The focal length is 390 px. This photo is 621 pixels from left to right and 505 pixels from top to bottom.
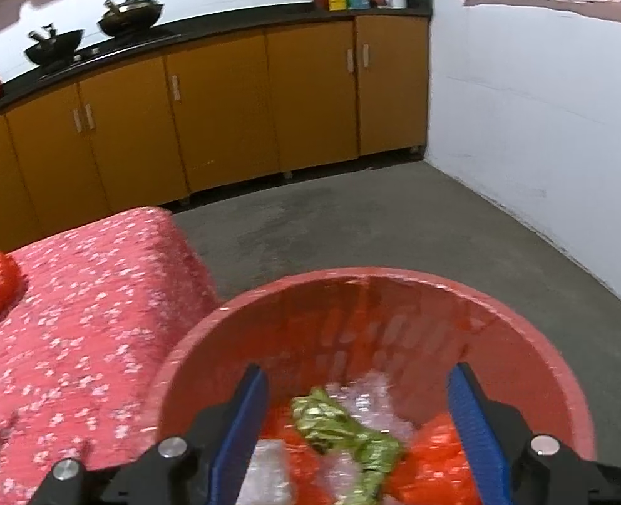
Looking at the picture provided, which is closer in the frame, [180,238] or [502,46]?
[180,238]

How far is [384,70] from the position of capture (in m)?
1.564

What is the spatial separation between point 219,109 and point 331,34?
1.826 feet

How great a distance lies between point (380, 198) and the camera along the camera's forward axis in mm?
1556

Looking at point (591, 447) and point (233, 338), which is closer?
point (591, 447)

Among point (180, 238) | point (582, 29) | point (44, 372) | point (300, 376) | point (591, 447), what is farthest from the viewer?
point (582, 29)

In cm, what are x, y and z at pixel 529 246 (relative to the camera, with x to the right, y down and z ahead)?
(74.1, -2.9, 116.4)

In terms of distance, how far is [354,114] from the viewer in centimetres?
164.7

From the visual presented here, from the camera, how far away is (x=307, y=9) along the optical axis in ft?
5.934

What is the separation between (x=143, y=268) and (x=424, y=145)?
1738 millimetres

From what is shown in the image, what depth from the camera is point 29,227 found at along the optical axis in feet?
4.728

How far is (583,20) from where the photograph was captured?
29.25 inches

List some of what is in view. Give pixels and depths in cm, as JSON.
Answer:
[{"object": "floor", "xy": [424, 233], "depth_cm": 129.6}, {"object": "red cloth", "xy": [67, 321], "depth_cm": 30.2}, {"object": "red plastic basket", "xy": [562, 371], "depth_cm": 20.2}, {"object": "cabinets", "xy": [224, 114], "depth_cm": 150.0}]

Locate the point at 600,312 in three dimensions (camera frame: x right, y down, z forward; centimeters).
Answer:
(81.2, 15.9, 85.1)

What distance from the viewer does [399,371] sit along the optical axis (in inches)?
13.43

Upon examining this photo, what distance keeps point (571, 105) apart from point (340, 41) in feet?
3.161

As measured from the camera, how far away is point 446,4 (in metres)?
1.328

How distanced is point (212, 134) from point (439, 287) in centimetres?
144.0
